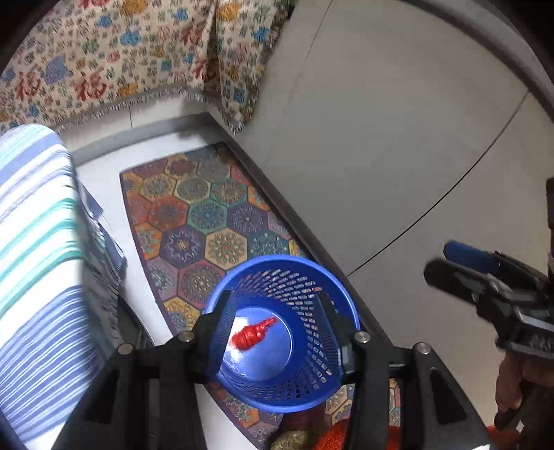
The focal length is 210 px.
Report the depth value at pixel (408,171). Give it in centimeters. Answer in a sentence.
Measured from the camera, pixel (408,171) is 29.1 centimeters away.
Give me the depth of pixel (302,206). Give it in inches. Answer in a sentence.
Relative to the camera, pixel (302,206) sits at a depth of 22.0 inches.
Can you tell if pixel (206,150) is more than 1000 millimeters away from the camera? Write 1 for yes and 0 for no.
0
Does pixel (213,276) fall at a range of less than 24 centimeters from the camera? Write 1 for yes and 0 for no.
0
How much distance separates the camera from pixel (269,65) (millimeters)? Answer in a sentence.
Pixel (269,65) is at a depth of 426 millimeters.
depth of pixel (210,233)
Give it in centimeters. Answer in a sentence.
Pixel (210,233) sits 62.6 centimeters from the camera.
